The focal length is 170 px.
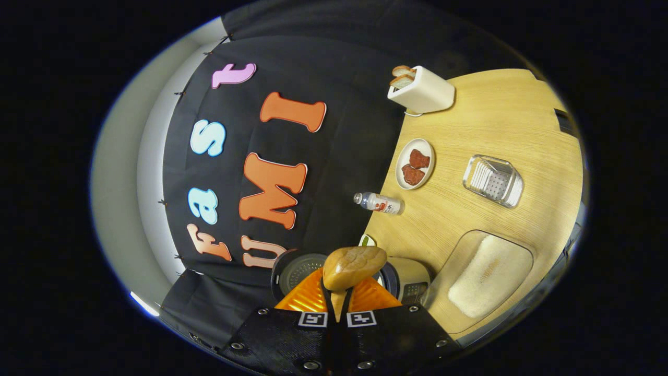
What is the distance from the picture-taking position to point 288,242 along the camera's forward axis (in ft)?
2.849

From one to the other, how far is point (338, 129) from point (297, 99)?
9.76 inches

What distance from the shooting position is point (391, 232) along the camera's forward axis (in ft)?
2.157

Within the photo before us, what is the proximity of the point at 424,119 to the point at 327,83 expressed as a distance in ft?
1.500

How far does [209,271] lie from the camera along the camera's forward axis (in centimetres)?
84.7

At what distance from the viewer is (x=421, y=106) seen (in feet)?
1.471

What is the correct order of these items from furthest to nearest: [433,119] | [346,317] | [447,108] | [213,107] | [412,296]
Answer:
[213,107] > [433,119] > [447,108] > [412,296] > [346,317]

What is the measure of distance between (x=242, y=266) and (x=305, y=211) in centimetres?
68.6

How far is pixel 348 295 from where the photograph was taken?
8.8 centimetres

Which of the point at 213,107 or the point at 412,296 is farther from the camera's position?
the point at 213,107

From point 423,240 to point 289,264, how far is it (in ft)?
1.338

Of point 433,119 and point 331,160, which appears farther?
point 331,160

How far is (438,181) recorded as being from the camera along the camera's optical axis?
45.0 cm

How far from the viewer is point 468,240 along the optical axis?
29.1 cm

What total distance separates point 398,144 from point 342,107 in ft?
1.087

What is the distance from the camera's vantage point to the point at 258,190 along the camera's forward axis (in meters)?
0.737

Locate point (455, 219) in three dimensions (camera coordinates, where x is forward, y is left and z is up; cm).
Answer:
(35.5, -31.8, -8.3)

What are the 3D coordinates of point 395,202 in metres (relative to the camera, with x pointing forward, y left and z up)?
(0.563, -0.213, -0.044)

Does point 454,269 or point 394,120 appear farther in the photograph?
point 394,120

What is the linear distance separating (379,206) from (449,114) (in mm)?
443

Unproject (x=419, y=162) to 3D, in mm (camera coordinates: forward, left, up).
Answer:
(535, -299, 118)

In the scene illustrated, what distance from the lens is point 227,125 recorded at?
606 mm

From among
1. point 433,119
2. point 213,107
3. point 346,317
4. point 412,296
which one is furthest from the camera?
point 213,107
